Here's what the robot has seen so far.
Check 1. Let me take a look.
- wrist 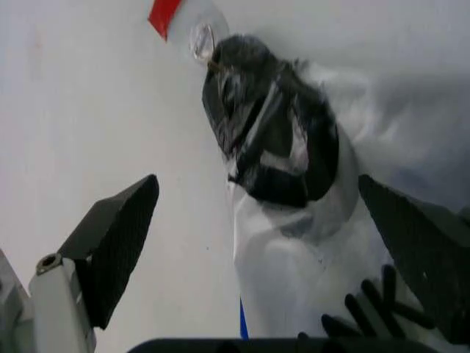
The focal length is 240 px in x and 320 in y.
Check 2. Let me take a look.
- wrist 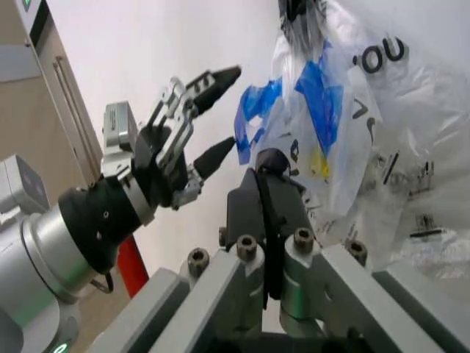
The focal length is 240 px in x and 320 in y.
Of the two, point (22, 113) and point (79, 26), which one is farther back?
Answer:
point (22, 113)
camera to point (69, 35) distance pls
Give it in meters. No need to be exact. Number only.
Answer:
0.79
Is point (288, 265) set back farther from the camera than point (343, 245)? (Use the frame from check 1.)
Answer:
Yes
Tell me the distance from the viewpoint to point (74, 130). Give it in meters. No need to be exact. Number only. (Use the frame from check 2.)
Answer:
3.30
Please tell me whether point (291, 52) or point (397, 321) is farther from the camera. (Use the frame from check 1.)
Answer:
point (291, 52)
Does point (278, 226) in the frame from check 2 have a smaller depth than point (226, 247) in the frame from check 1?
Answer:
Yes
